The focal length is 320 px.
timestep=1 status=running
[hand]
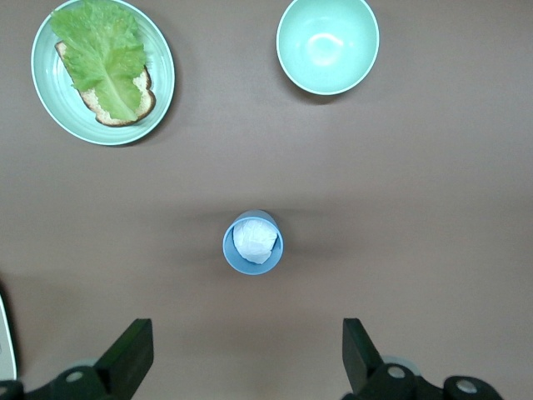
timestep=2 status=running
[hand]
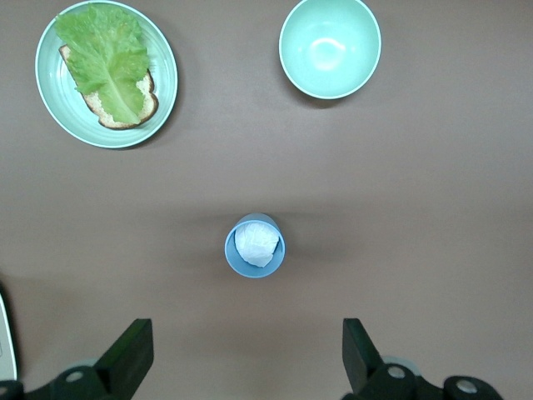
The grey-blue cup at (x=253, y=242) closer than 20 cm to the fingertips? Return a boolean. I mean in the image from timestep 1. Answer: false
